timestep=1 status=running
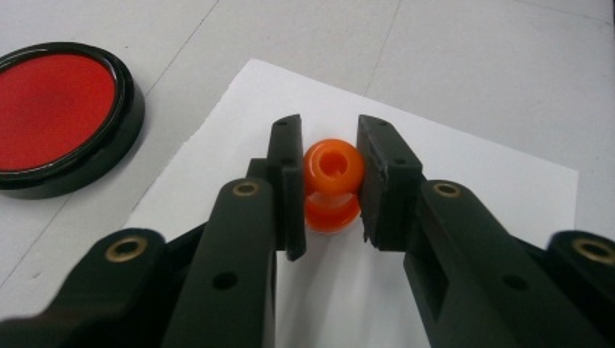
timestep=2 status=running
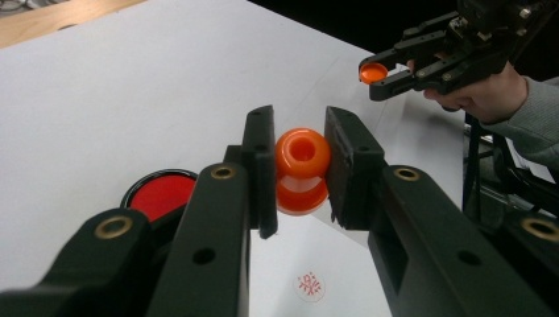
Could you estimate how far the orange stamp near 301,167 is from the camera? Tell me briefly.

0.094m, roughly.

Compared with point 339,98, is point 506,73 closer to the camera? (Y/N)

Y

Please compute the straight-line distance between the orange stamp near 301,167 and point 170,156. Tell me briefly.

Straight line: 0.191m.

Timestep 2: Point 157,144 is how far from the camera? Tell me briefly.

I'd say 0.259m.

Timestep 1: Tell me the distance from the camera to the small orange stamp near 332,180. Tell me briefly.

About 0.095m.

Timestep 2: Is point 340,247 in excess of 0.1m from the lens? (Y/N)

Y

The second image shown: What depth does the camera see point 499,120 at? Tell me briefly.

Approximately 0.308m.

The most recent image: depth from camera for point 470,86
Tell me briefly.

It's roughly 0.277m from the lens.

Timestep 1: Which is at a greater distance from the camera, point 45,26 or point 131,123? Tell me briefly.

Farther: point 45,26

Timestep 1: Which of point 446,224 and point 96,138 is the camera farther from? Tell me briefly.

Point 96,138 is the more distant one.

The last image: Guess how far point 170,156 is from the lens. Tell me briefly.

Estimated at 0.254m.

